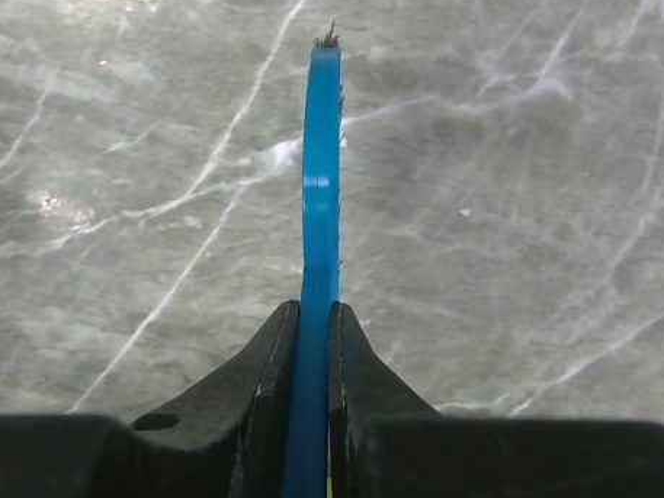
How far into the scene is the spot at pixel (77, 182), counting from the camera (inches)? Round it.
11
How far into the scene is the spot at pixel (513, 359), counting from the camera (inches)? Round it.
13
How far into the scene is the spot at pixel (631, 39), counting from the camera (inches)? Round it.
11
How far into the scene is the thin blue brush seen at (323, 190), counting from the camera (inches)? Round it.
5
